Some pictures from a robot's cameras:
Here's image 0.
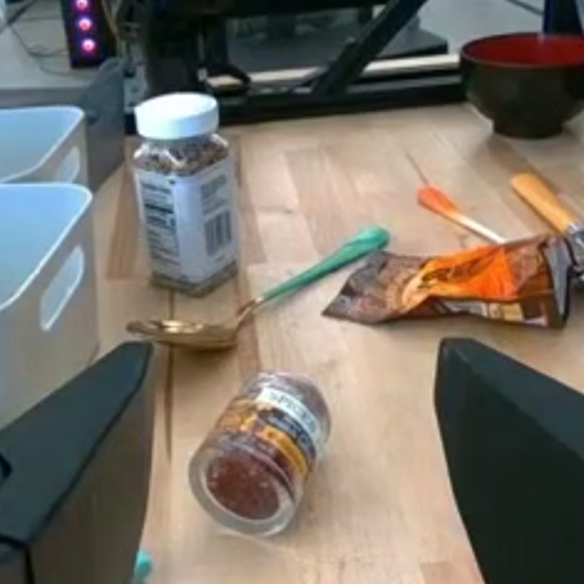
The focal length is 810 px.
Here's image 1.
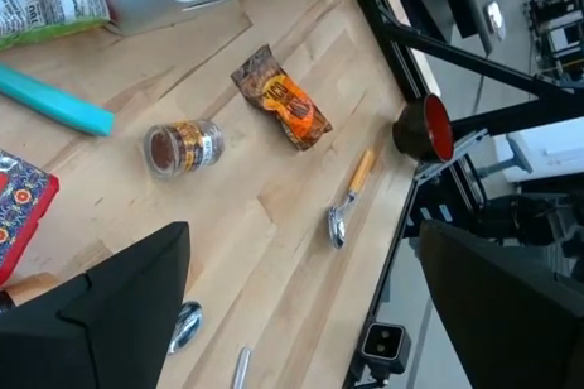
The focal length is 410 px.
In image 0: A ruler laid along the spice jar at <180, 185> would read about 11 centimeters.
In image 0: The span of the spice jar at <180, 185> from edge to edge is 5 centimeters.
